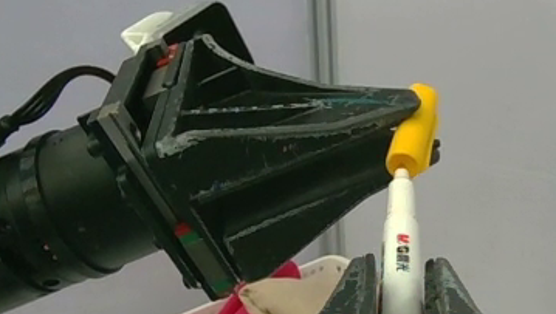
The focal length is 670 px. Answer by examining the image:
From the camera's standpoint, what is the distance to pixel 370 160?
8.85 inches

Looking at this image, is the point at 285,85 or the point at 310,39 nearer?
the point at 285,85

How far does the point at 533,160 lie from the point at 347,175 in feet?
2.09

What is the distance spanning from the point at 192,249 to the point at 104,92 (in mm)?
602

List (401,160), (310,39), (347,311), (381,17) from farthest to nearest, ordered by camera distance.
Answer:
(310,39), (381,17), (401,160), (347,311)

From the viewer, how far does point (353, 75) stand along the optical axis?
0.99 m

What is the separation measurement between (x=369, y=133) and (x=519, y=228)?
68.0 cm

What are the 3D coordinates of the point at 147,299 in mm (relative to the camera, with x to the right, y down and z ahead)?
(-160, 183, 893)

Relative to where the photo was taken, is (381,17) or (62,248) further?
(381,17)

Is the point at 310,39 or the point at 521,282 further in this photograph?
the point at 310,39

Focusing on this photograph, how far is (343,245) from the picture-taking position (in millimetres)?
1086

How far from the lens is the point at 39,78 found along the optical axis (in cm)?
75.9

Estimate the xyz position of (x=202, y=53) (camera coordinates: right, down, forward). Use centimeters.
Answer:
(-2.9, -4.2, 29.0)

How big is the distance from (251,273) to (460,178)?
2.267 feet

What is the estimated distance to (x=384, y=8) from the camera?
3.015ft

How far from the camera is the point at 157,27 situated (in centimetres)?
33.3

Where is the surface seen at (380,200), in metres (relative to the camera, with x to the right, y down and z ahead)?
(0.156, 0.066, 1.003)

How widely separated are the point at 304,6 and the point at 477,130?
12.29 inches

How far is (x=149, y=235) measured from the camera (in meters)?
0.26

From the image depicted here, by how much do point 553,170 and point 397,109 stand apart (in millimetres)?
639

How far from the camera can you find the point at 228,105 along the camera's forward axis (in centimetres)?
26.4

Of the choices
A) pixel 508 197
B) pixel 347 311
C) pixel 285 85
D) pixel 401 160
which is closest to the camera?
pixel 347 311

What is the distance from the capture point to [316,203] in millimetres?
229
